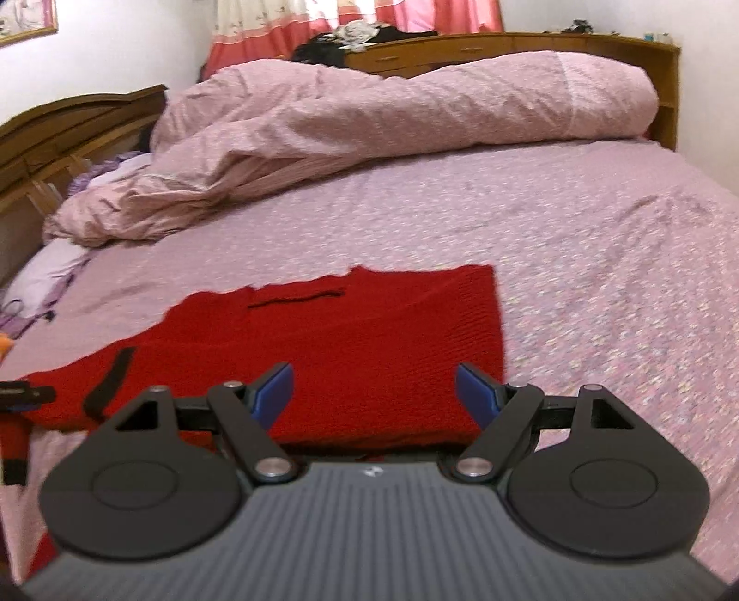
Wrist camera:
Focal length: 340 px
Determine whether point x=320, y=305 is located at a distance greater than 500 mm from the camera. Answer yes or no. No.
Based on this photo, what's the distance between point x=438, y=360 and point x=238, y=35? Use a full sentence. Point x=438, y=360 and point x=238, y=35 sit about 2805 mm from each other.
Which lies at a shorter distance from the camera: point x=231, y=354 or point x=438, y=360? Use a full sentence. Of point x=231, y=354 and point x=438, y=360, the one in front from the camera's view is point x=438, y=360.
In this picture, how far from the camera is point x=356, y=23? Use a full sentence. From the viewpoint of this photo, point x=356, y=23 is 1962 mm away.
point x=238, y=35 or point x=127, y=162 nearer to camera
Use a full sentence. Depth-wise, of point x=238, y=35 and point x=127, y=162, the nearer is point x=127, y=162.
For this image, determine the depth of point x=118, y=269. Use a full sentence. The photo places point x=118, y=269 at a depth of 604 mm.
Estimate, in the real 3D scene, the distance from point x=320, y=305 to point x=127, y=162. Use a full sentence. Taking depth into account, point x=320, y=305 and point x=127, y=162 are 1527 mm apart.
